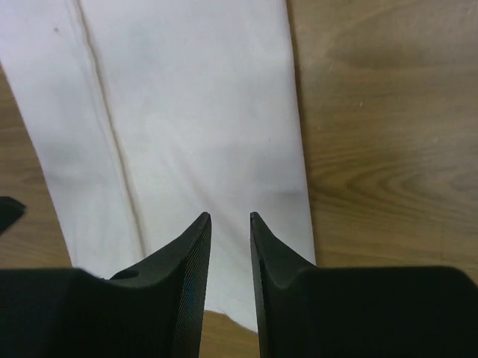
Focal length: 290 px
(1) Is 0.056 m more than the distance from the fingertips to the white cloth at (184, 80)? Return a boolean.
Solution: false
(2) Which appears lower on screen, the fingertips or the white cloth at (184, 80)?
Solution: the fingertips
